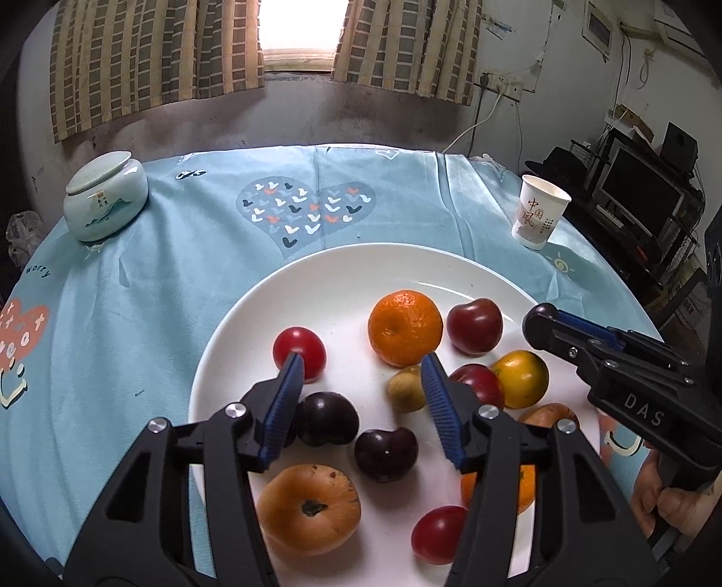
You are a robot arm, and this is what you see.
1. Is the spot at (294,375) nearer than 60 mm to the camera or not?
No
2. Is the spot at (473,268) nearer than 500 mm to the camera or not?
Yes
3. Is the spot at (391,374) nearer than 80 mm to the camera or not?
No
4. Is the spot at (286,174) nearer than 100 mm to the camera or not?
No
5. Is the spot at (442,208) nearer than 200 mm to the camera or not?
No
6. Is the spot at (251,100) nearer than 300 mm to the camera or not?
No
